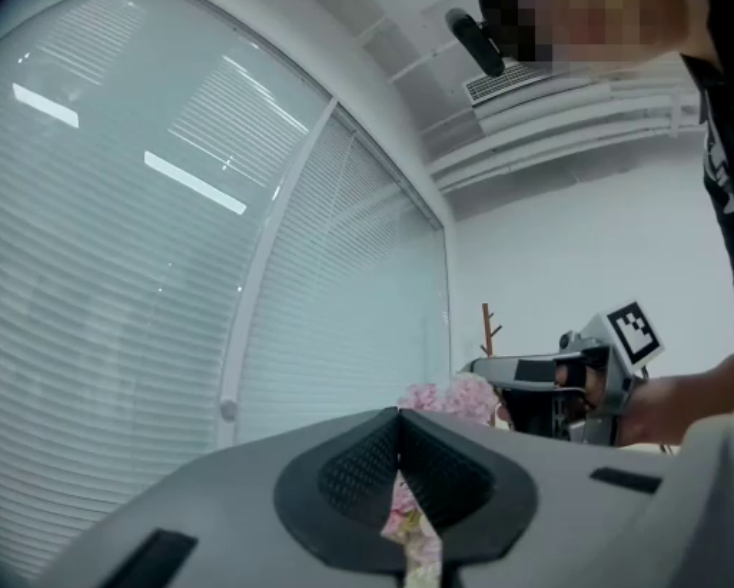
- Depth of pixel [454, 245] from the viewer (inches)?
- The depth is 63.8 inches.
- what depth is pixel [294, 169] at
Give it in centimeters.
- About 60.5 centimeters.
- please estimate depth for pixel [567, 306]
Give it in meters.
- I'd say 1.000 meters.
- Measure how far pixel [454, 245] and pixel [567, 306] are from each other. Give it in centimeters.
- 94.4 centimeters or so.
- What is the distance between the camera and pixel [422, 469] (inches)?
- 3.1 inches.
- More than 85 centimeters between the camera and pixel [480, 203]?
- Yes
